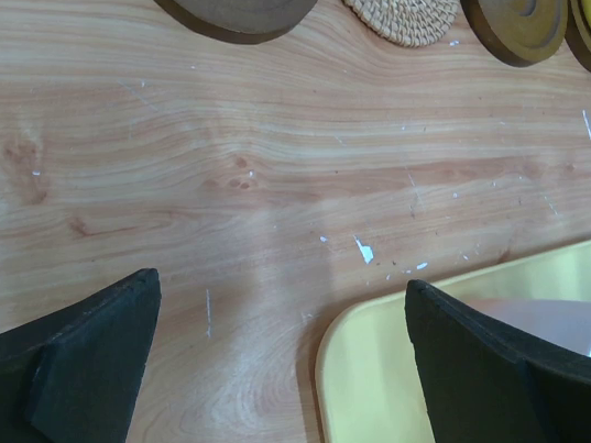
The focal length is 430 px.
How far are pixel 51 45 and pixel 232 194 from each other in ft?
0.319

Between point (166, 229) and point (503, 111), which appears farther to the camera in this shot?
point (503, 111)

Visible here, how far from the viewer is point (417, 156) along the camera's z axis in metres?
0.264

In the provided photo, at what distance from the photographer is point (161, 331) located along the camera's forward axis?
0.599 feet

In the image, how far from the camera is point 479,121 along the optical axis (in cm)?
29.4

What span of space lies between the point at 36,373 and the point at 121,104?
137mm

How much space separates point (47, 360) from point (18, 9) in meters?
0.157

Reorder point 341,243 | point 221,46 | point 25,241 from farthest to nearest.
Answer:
point 341,243 → point 221,46 → point 25,241

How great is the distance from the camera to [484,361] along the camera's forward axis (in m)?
0.091

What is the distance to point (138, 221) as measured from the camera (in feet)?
0.600

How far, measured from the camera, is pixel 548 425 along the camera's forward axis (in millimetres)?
69

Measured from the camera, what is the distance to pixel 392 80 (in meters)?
0.260

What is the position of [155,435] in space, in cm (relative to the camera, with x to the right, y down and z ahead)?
(-5.9, 9.1, 17.7)

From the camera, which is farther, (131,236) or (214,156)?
(214,156)

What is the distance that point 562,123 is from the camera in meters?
0.341

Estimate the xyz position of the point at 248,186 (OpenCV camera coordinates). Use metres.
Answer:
(-0.023, -0.017, 0.209)

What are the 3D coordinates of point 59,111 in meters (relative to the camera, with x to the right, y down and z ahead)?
(-0.096, -0.045, 0.172)

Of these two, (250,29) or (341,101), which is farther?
(341,101)

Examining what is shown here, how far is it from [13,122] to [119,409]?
0.121 meters

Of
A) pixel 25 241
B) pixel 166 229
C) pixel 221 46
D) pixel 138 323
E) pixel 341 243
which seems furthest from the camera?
pixel 341 243

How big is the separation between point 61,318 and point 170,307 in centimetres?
9.1

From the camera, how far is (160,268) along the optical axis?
18.5 centimetres

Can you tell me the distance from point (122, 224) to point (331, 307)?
111mm
